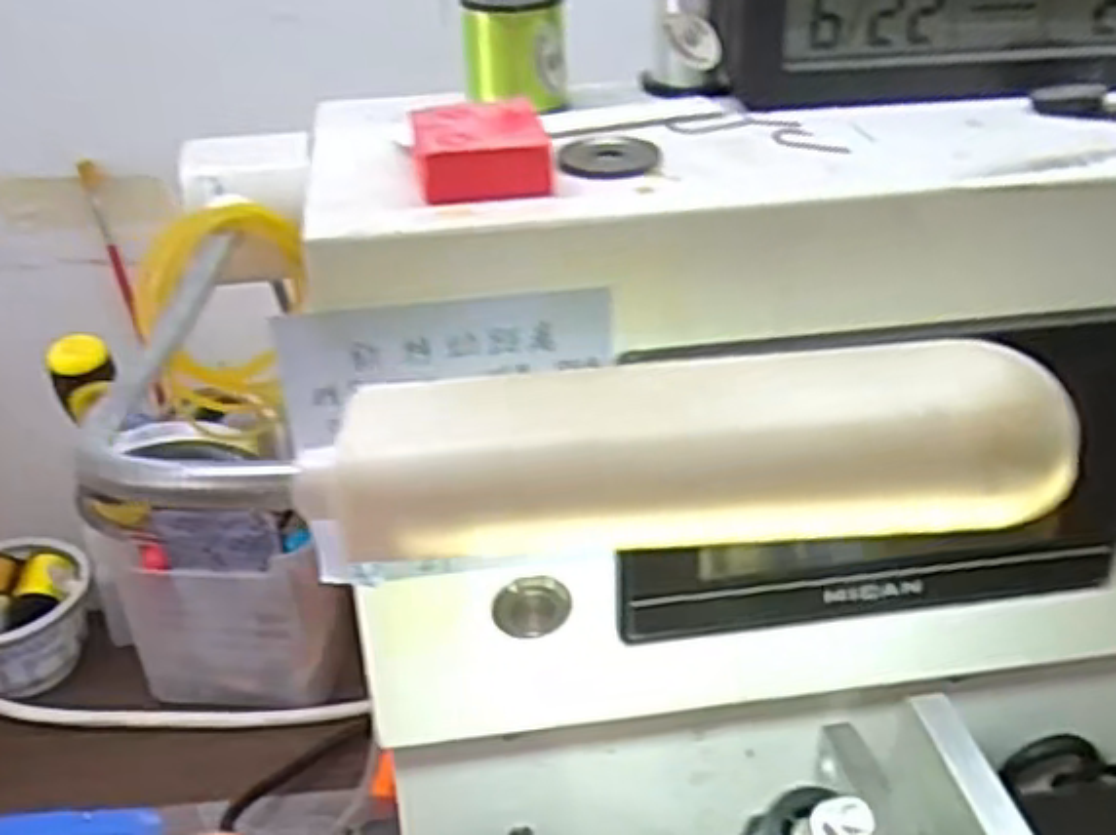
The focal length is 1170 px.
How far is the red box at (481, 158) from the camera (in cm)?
26.5
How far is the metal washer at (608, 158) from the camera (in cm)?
27.7
